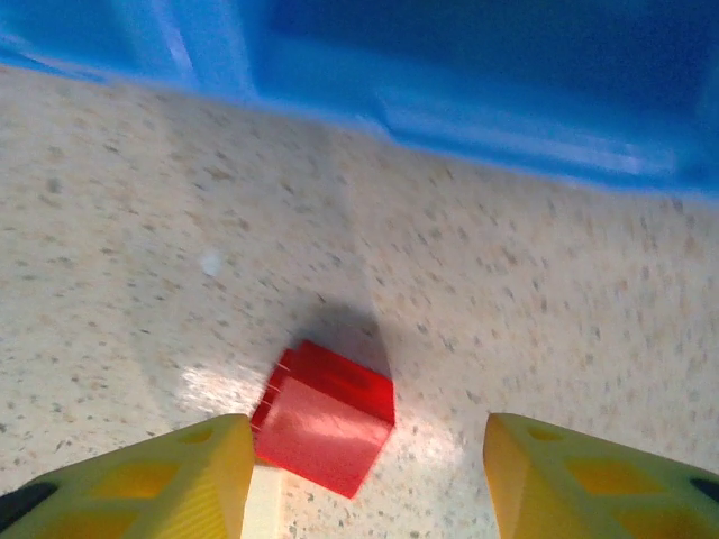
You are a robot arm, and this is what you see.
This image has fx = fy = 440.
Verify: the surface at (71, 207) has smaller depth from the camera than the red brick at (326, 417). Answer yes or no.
No
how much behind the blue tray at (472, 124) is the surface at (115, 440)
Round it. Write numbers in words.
Eight centimetres
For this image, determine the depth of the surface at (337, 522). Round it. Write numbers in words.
Eighteen centimetres
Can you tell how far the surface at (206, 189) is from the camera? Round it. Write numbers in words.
Sixteen centimetres
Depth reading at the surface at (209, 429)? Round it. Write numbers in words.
Eight centimetres
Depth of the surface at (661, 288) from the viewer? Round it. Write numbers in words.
Sixteen centimetres
